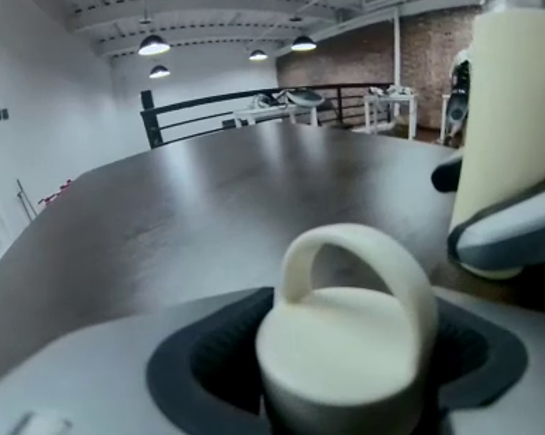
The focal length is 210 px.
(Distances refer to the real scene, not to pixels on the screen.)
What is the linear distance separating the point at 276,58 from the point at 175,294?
7.47 meters

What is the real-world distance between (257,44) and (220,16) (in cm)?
203.5

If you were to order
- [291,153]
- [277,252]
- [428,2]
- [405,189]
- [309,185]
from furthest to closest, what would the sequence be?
[428,2] → [291,153] → [309,185] → [405,189] → [277,252]

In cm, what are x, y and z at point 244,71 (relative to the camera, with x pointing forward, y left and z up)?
(571.5, 107.0, 431.2)

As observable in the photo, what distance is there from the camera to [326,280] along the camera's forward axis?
0.422ft

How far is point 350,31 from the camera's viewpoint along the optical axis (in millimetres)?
3446

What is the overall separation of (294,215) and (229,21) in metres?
6.17

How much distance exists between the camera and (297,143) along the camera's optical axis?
1.470 feet

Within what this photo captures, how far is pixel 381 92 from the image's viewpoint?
7.938 feet

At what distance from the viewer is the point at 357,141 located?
1.256 ft

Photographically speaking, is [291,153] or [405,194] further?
[291,153]

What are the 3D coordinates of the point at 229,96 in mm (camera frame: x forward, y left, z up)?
(2432, 595, 1439)

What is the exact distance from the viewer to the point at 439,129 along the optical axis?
2.78m

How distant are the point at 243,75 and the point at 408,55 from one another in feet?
15.69

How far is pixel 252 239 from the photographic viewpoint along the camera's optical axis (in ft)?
0.60

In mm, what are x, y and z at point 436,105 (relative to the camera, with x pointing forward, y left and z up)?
(2625, -2786, 1970)

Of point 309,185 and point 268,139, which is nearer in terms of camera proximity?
point 309,185

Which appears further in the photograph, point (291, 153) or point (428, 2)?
point (428, 2)

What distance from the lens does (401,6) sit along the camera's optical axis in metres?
2.19

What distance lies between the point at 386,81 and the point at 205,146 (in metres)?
4.42

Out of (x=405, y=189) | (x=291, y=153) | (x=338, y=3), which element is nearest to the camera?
(x=405, y=189)

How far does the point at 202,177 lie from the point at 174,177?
0.243 ft

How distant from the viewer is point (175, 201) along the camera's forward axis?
29.3cm
